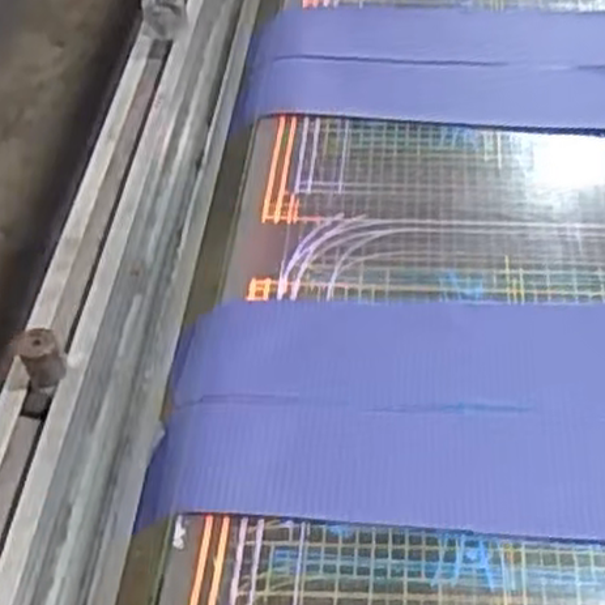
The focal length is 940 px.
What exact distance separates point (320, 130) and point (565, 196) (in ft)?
0.750

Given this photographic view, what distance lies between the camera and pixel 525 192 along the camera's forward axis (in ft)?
2.504

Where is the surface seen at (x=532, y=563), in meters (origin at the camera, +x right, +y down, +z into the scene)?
(0.137, 0.155, 0.545)

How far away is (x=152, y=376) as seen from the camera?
2.201 ft

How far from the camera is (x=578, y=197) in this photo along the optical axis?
0.749 metres

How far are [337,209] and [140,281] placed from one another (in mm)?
166

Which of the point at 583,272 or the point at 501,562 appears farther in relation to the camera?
the point at 583,272

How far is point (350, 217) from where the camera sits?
75.6cm

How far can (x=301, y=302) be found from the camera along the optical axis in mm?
699

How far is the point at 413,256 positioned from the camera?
72.0 centimetres

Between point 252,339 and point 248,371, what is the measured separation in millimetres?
29

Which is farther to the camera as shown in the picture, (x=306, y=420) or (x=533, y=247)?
(x=533, y=247)

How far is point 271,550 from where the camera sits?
0.565m

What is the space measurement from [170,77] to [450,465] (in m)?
0.467

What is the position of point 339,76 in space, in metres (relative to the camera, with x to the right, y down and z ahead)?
(0.036, -0.215, 0.897)

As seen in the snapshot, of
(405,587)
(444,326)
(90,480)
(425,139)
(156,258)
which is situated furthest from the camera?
(425,139)

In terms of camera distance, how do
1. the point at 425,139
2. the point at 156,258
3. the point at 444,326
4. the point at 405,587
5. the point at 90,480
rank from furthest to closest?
the point at 425,139 → the point at 156,258 → the point at 444,326 → the point at 90,480 → the point at 405,587

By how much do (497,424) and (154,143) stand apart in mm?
401

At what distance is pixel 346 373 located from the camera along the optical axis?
25.58 inches

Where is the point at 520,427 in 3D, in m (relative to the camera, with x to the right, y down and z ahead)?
(0.144, 0.083, 0.606)

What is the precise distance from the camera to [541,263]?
70.6 cm

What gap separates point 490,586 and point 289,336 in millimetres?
237

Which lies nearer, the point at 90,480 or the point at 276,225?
the point at 90,480
